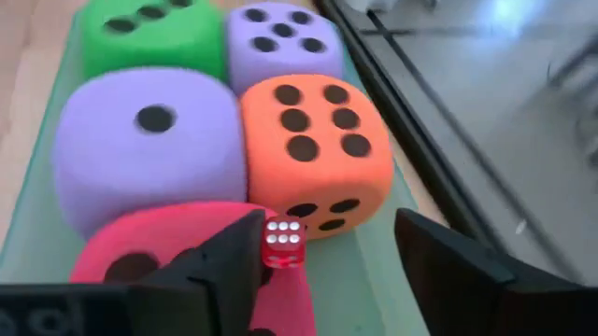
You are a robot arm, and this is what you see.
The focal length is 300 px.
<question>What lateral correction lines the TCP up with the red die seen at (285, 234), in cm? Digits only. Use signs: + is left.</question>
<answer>1.5</answer>
